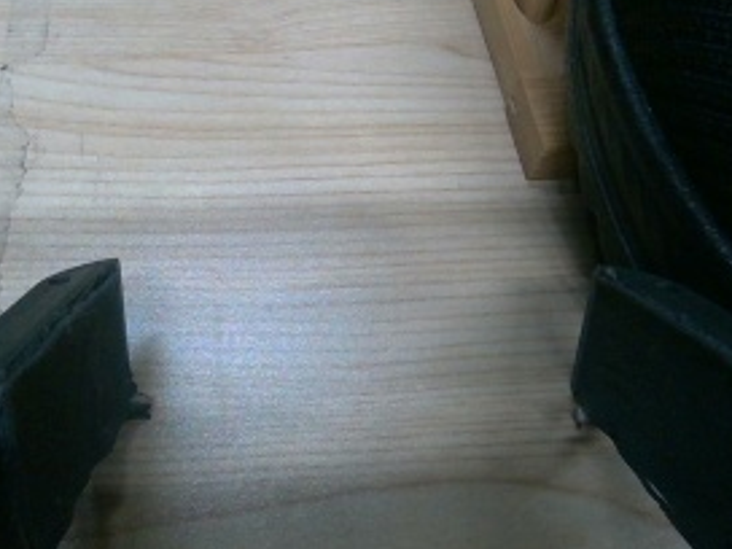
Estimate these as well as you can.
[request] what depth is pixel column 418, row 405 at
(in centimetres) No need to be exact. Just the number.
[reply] 10
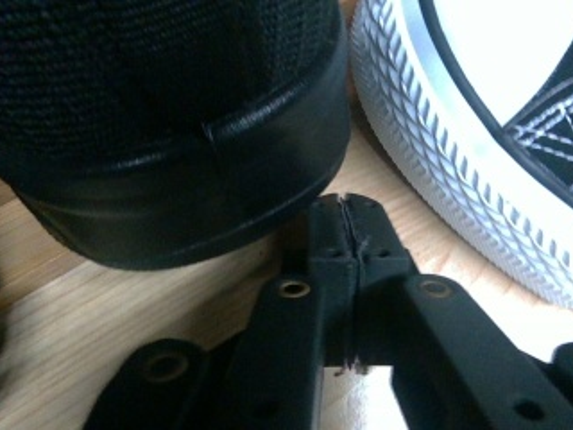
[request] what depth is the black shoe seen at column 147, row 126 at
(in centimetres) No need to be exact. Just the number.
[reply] 6
